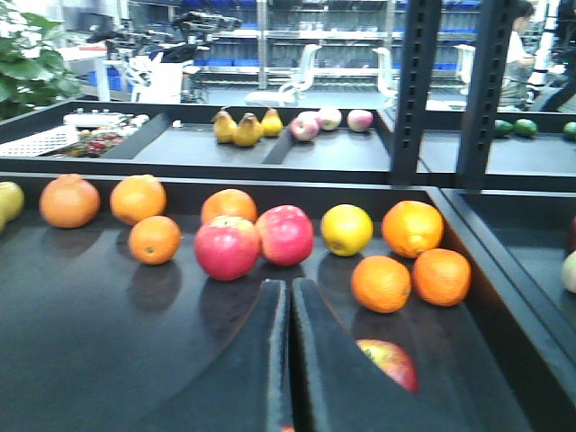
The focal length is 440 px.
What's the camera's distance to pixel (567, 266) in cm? Roughly 64.2 cm from the viewpoint.
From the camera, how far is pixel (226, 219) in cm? Looks like 65.7 cm.
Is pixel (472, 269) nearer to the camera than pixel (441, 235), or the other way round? Pixel (472, 269) is closer to the camera.
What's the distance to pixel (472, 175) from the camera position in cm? The camera is 84.4 cm from pixel (472, 175).
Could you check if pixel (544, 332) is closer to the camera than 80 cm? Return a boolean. True
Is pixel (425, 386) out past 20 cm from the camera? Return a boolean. True
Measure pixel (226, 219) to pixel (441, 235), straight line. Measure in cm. It comes to 34.1 cm.
